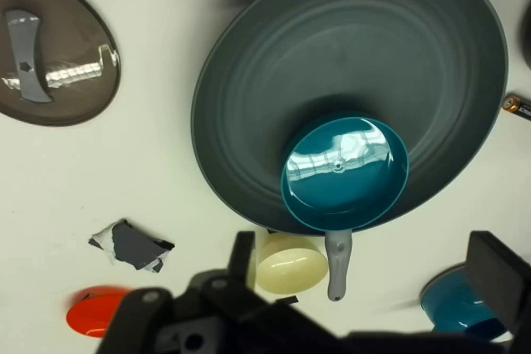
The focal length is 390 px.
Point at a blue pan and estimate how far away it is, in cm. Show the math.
Position in the image: (344, 172)
Endpoints: (283, 169), (373, 220)
Apparent span = √((373 − 283)² + (220 − 169)²) = 103 px
True span ≈ 10.3 cm
Distance = focal length × true span ÷ apparent span = 390 × 10.3 ÷ 103 = 39.0 cm
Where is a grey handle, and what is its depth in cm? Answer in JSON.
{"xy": [337, 239], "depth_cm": 38.5}
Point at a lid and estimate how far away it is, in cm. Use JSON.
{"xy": [28, 50], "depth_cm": 27.1}
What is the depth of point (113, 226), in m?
0.39
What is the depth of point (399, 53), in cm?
31.2
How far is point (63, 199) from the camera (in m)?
0.37
